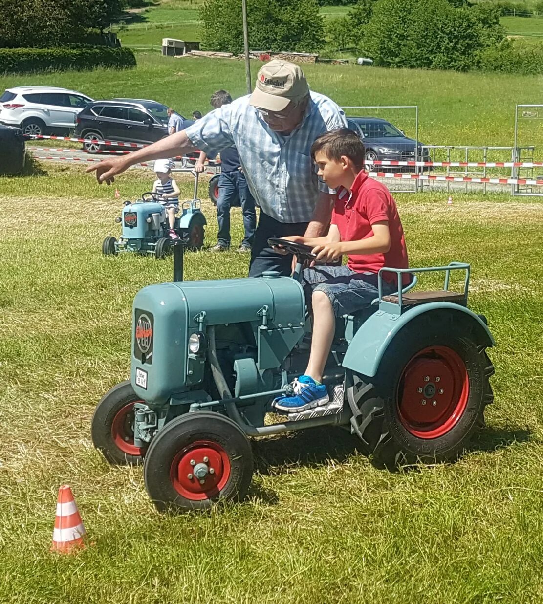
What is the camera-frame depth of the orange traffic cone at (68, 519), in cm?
344.1
